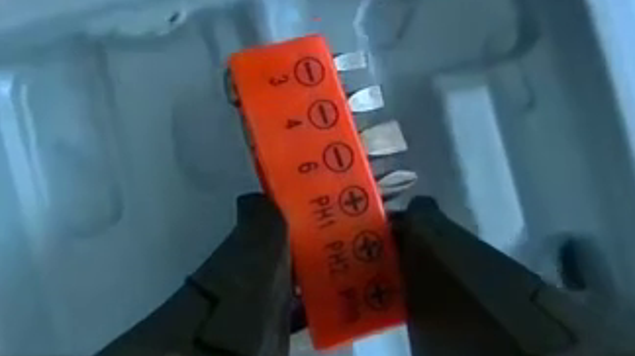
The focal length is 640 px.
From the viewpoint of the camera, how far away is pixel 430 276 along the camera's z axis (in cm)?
8.6

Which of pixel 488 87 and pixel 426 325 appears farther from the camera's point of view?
pixel 488 87

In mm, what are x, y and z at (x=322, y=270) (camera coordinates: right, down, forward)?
(1, 13, 95)

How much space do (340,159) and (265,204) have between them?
0.047 feet

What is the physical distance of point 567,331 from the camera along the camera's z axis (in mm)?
65

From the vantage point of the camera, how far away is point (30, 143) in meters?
0.123

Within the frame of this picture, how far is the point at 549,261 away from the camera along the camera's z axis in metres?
0.124

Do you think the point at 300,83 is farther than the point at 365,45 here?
No

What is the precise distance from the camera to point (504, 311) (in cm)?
6.9

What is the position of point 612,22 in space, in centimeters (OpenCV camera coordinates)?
(5.1, -2.7, 10.9)

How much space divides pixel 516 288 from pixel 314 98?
42mm

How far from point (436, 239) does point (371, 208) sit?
12 mm

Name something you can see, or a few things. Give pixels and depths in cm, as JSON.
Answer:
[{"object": "orange bit holder", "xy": [320, 243], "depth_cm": 9.6}]

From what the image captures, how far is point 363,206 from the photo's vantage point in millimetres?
97

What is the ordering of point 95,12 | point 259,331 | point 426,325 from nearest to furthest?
point 259,331, point 426,325, point 95,12

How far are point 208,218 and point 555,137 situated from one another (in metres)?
0.068

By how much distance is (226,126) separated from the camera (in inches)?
4.92

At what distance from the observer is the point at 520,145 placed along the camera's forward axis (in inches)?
4.88
